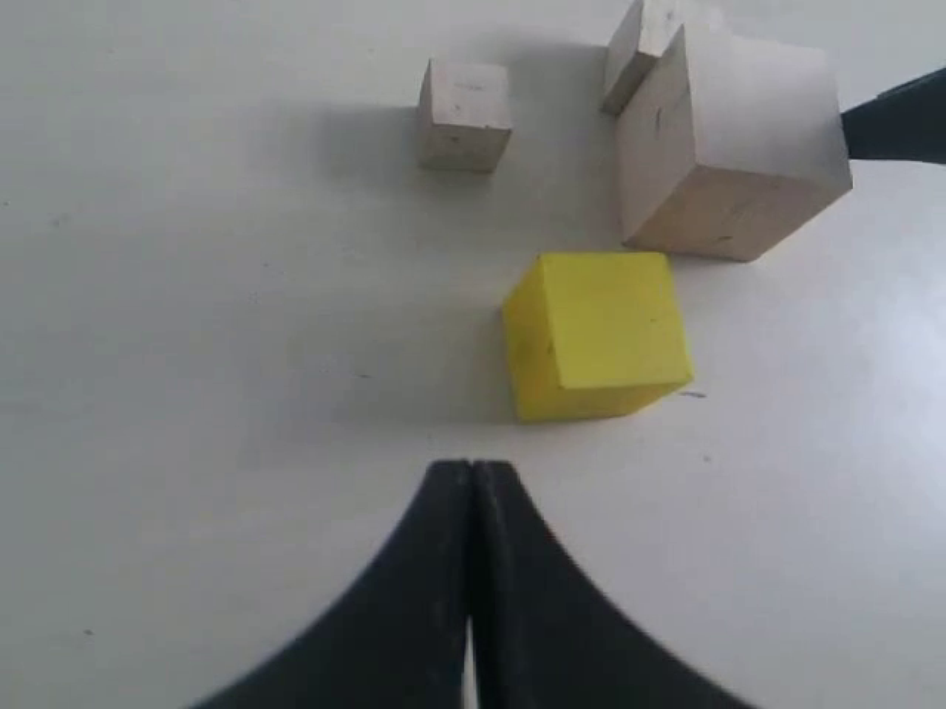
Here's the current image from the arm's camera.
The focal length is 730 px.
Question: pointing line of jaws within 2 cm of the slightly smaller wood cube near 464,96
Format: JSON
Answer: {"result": false}

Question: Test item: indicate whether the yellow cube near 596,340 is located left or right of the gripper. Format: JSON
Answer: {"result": "right"}

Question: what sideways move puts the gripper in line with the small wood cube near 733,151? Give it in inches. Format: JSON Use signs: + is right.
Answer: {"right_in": 4.5}

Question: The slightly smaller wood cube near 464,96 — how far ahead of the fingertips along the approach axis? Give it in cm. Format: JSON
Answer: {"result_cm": 26.8}

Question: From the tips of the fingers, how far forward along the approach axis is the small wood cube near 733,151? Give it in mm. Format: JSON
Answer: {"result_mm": 231}

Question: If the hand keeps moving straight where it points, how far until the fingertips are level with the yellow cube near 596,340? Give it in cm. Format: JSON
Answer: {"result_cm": 17.2}

